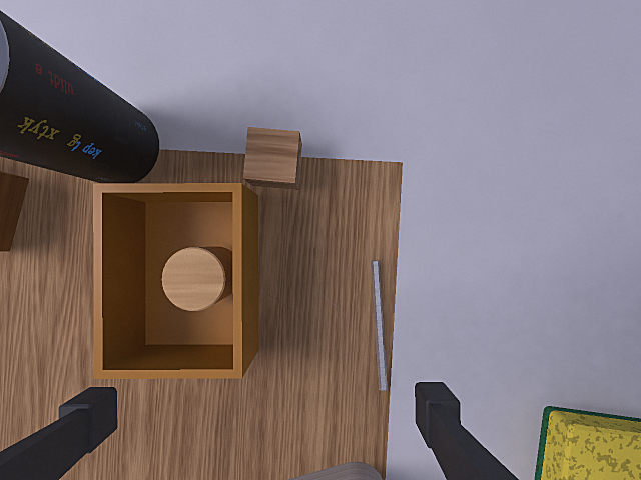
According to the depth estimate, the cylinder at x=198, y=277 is 8 inches from the camera.
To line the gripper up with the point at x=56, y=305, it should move 6 inches left and 0 inches up.
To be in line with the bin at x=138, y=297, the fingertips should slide 4 inches left.
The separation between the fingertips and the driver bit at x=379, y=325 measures 6 inches.
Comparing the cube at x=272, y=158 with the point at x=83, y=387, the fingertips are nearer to the cube at x=272, y=158.
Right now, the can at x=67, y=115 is 6 inches from the gripper tips.
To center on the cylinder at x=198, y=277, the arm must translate left.
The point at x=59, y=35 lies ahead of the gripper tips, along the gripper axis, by 5 inches.
